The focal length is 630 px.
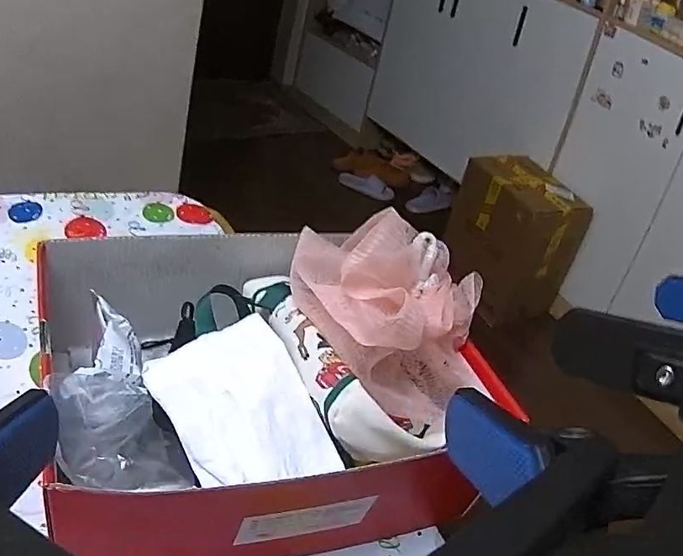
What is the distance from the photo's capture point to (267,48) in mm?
3172

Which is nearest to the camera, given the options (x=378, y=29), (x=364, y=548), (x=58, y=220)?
(x=364, y=548)

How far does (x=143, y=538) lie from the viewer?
0.301 meters

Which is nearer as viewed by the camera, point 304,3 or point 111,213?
point 111,213

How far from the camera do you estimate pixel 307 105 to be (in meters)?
3.106

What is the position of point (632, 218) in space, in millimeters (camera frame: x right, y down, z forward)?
(901, -170, 1786)

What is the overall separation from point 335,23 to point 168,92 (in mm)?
1818

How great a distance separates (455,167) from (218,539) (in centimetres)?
219.4

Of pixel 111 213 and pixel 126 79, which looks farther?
pixel 126 79

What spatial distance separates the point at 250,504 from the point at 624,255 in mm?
1803

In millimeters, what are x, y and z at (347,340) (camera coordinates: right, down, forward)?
(4, 37, 371)

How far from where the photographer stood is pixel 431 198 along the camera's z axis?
2568mm

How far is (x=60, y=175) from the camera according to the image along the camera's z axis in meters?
1.336

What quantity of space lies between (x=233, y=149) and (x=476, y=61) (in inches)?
42.20

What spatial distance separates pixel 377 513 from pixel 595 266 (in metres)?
1.762

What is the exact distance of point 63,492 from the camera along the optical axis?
0.842ft

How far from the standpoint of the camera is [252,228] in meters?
2.115

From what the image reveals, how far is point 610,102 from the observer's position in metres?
1.778

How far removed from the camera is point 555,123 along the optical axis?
1961 millimetres

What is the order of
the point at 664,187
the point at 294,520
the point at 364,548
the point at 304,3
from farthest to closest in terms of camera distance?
1. the point at 304,3
2. the point at 664,187
3. the point at 364,548
4. the point at 294,520

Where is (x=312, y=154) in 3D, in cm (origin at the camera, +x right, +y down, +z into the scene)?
(-12.4, -54.0, 272.5)

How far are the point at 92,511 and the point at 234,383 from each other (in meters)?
0.113

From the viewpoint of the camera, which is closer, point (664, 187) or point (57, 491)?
point (57, 491)
